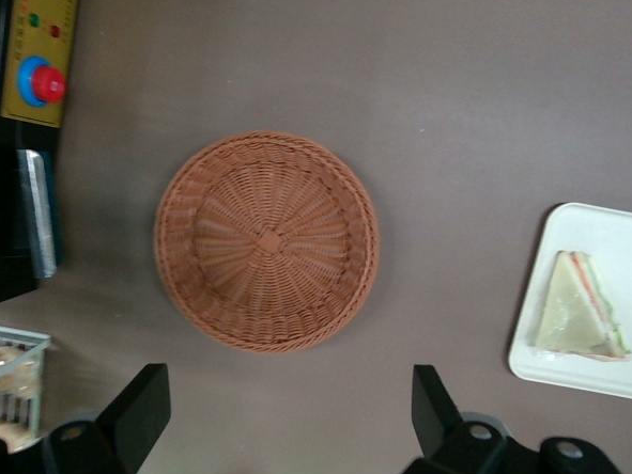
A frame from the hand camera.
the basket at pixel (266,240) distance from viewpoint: 58.1 centimetres.
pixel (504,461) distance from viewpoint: 9.6 centimetres.
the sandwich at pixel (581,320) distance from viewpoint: 52.8 centimetres.
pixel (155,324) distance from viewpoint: 62.5 centimetres.
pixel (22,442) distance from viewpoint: 61.2 centimetres.
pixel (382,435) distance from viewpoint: 63.6 centimetres.
